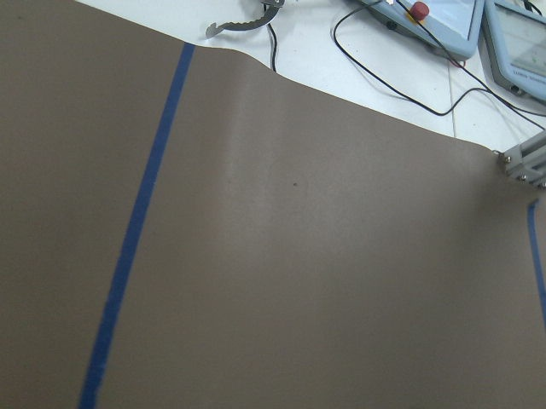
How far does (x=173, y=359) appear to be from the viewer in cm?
26.5

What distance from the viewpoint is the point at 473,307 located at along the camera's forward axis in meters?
0.365

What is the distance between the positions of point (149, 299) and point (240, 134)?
0.529 ft

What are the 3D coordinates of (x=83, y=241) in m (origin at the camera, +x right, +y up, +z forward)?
(-0.132, -0.024, 0.275)

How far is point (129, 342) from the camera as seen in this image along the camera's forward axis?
0.260 metres

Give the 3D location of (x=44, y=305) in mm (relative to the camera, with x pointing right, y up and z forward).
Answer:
(-146, -63, 253)

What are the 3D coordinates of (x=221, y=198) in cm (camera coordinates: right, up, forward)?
(-4.2, 0.7, 32.3)

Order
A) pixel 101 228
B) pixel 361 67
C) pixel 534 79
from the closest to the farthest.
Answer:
pixel 101 228, pixel 361 67, pixel 534 79

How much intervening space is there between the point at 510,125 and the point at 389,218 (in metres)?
0.444

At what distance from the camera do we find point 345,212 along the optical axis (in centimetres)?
36.0

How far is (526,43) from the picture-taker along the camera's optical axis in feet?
2.429

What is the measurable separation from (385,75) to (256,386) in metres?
0.508

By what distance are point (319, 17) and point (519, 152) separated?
1.170ft

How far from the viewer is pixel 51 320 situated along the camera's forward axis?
0.822ft

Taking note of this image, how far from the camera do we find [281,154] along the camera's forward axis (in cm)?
36.0

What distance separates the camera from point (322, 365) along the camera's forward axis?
0.297m

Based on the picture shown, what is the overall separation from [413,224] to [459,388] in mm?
145

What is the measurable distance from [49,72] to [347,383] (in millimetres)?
336

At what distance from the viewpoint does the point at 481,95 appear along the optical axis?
2.226ft

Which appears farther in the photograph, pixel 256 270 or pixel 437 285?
pixel 437 285

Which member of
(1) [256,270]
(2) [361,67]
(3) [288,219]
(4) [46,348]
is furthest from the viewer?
(2) [361,67]

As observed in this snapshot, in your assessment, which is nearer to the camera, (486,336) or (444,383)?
(444,383)

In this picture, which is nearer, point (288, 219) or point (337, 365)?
point (337, 365)
